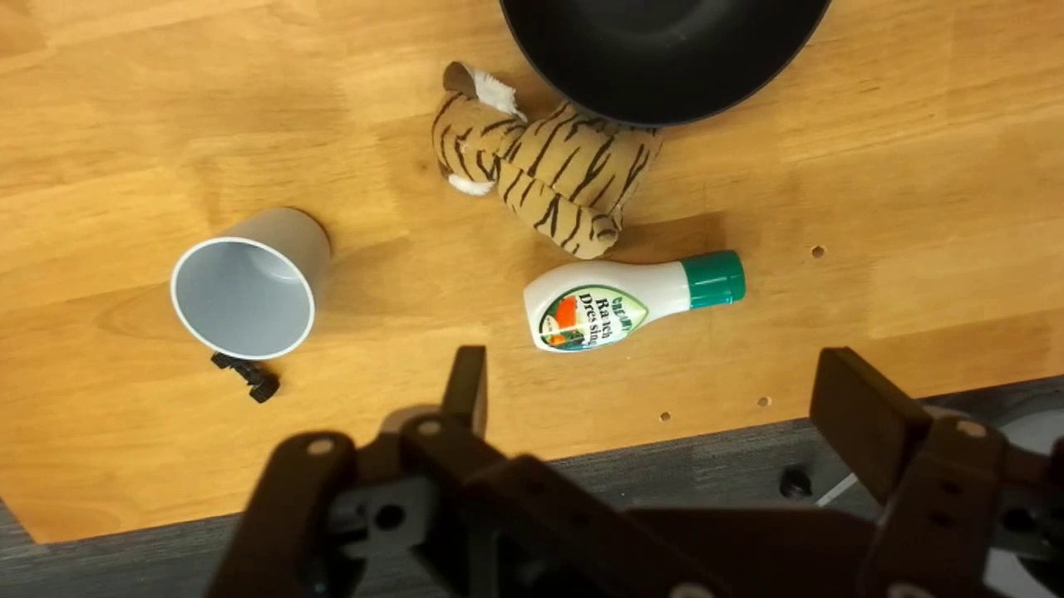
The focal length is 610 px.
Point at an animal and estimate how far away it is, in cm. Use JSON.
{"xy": [573, 166], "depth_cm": 32.5}
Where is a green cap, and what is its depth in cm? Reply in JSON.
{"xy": [715, 279], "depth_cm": 40.2}
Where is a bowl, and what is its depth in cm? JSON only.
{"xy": [666, 59], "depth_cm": 36.2}
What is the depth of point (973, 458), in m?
0.10
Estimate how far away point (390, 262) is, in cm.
43.6
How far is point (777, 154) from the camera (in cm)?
40.4
